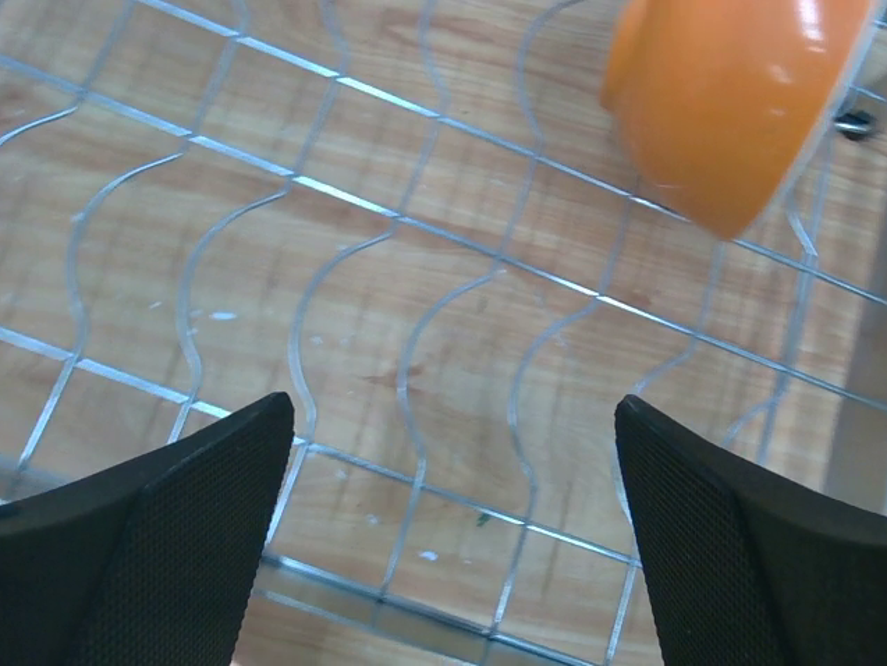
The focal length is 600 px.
how far forward must the claw go to be level with the orange-white bowl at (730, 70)
[mm] Reply in plain English.
=> Approximately 65 millimeters.
distance left right from fingers to the orange-white bowl, in mm? Reply in plain English.
=> For the orange-white bowl: 70 millimeters right.
